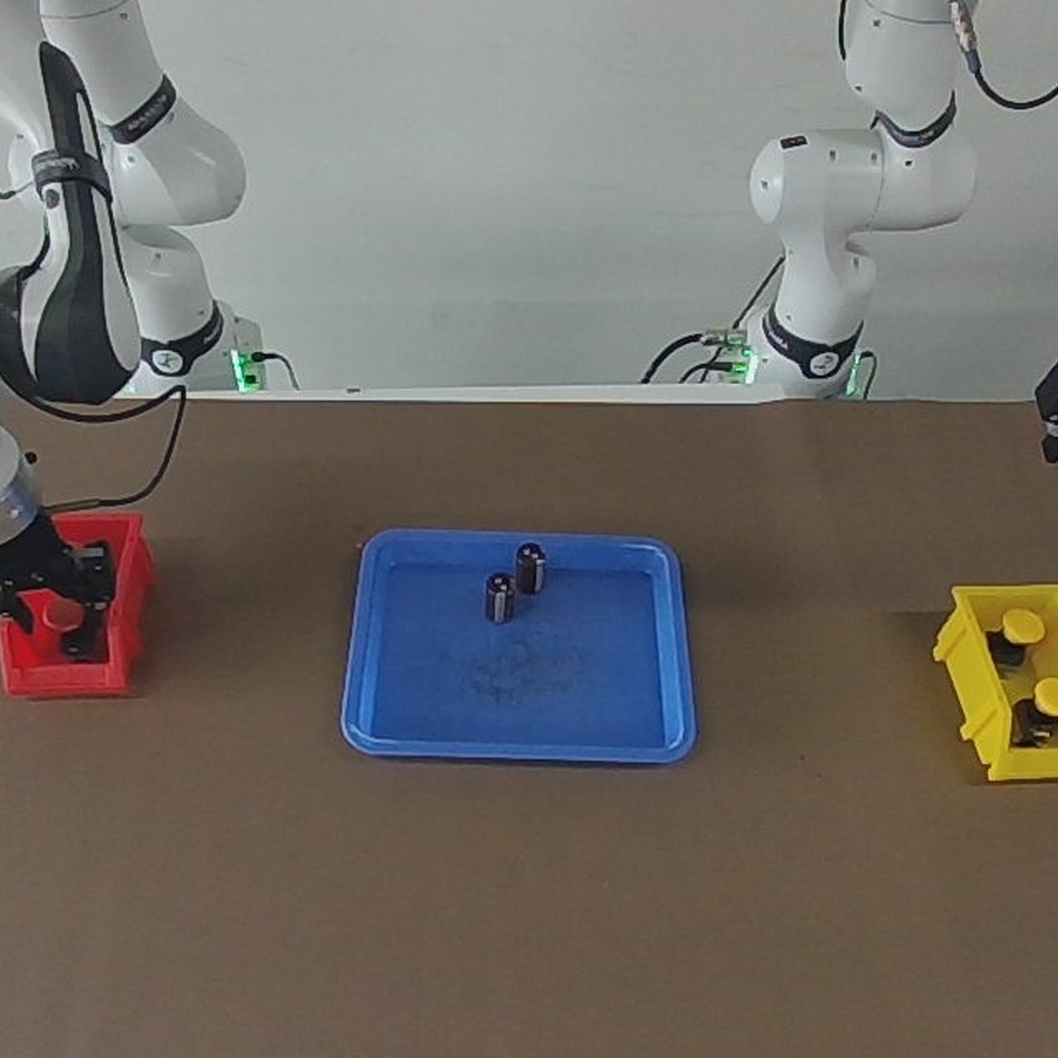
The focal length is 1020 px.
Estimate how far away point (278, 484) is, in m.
1.161
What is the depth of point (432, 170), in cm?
168.1
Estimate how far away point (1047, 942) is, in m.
0.872
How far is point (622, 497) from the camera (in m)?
1.159
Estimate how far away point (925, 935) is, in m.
0.872
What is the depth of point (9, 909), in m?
0.876
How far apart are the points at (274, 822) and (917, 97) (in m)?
0.956
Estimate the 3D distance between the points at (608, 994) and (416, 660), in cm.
36.5
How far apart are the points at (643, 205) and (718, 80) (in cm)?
23.8
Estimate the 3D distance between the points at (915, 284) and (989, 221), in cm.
15.8
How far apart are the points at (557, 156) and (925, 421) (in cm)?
79.4
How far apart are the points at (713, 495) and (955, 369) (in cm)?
118.7
